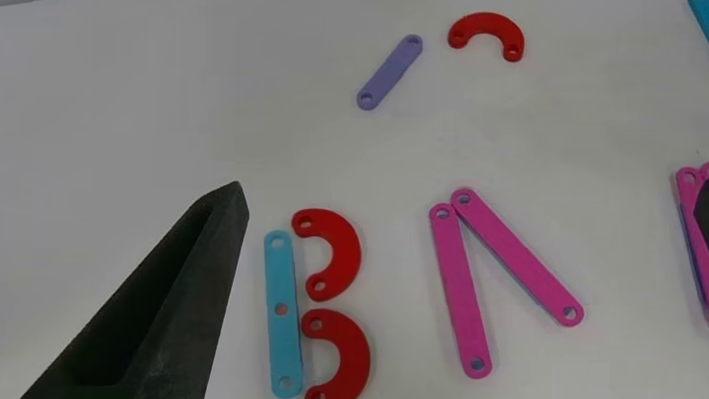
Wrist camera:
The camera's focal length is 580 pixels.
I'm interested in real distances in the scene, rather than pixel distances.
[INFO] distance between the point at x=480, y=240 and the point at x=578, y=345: 3.9 in
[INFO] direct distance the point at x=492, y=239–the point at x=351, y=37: 9.1 in
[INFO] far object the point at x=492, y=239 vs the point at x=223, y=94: the point at x=223, y=94
